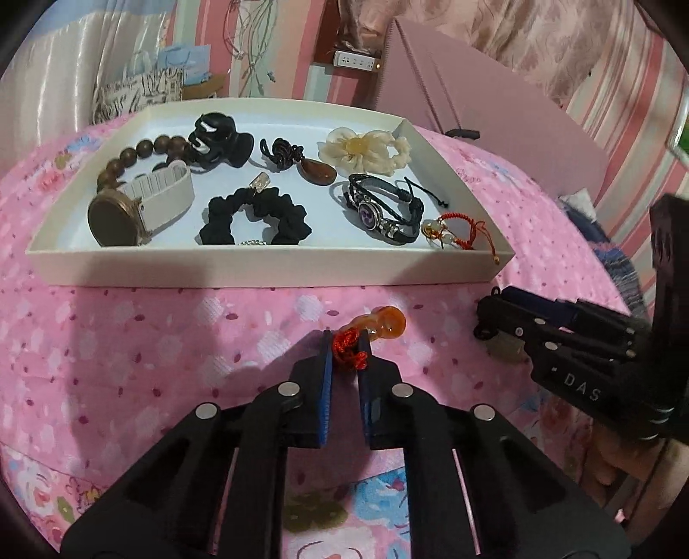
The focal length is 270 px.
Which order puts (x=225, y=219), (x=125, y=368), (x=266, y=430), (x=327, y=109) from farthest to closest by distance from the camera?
(x=327, y=109) > (x=225, y=219) > (x=125, y=368) > (x=266, y=430)

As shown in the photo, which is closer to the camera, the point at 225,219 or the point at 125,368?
the point at 125,368

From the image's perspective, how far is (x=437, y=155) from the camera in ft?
0.808

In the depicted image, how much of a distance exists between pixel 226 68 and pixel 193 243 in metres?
0.930

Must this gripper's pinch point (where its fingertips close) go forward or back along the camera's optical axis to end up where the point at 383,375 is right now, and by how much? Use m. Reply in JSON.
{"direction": "back", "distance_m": 0.043}

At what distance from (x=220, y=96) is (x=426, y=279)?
993 millimetres

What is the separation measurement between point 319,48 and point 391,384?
102.0cm

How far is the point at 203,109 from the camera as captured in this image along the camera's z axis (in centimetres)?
21.6

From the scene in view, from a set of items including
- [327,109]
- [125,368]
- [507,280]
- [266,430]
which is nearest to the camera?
[266,430]

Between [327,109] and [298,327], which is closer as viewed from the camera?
[298,327]

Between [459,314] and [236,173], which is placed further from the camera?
[236,173]

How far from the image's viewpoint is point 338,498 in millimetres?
74

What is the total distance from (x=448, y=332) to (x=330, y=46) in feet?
3.263

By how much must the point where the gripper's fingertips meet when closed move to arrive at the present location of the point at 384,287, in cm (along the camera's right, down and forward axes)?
(2.2, -2.7, 1.6)

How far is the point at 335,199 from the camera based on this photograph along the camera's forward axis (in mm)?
186

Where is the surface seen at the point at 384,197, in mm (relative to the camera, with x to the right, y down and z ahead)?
(32, -61, 202)

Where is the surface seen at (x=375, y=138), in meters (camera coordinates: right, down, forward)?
(0.028, -0.122, 0.215)

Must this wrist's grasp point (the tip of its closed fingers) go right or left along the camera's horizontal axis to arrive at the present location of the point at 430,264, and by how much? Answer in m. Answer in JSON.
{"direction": "right", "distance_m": 0.048}

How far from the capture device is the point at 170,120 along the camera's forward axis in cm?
20.9

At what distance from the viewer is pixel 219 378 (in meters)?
0.094

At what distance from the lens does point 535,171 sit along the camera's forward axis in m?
1.087

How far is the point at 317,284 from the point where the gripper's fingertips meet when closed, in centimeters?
3.3

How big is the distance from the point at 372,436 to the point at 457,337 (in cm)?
9.1

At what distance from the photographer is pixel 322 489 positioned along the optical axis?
0.246 ft

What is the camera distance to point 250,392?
9.4cm

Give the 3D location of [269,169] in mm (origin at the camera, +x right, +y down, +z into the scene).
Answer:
(-59, -84, 195)

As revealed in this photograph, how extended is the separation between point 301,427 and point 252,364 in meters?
0.044
